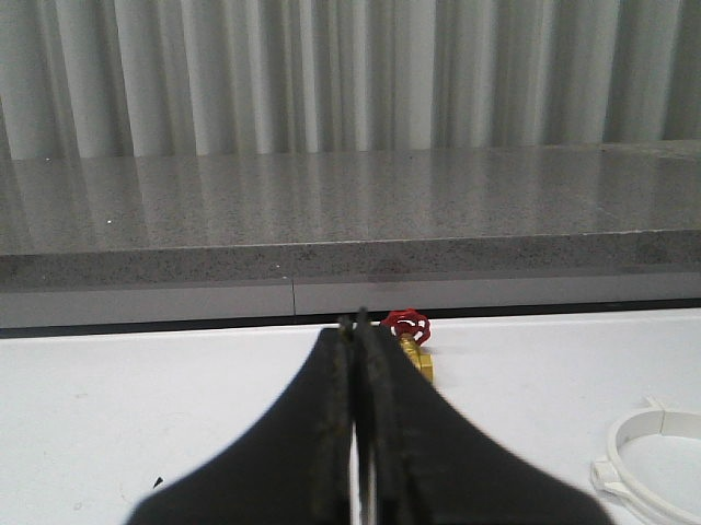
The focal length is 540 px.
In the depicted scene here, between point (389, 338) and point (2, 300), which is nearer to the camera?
point (389, 338)

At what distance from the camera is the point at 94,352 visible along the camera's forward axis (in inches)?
22.17

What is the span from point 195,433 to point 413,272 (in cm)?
27.7

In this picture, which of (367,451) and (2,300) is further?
(2,300)

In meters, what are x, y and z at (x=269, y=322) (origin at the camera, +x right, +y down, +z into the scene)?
(-0.093, 0.096, 0.612)

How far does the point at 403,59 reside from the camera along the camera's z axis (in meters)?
1.09

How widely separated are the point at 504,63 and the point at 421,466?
1164mm

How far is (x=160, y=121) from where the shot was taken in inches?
45.71

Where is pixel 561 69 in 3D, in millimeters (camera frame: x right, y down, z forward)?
(436, -351, 1124)

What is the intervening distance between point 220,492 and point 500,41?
1164mm

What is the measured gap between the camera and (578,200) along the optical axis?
727mm

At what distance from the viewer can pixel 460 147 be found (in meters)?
1.17

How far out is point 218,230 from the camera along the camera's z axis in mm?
633

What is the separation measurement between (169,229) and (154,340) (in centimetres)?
13.6

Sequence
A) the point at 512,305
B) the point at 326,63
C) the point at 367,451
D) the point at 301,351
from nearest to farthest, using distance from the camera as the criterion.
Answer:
the point at 367,451 → the point at 301,351 → the point at 512,305 → the point at 326,63

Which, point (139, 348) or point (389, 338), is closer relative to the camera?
point (389, 338)

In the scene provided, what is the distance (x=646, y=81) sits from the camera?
1.12 metres

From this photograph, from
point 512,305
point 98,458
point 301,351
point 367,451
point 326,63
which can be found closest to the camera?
point 367,451

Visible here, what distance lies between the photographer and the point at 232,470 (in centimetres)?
6.5

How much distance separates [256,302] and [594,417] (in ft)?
1.15

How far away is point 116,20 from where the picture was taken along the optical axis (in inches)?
42.80

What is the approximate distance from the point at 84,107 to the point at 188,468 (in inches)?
37.84

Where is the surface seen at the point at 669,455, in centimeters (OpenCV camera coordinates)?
(23.2, 15.9, 39.4)
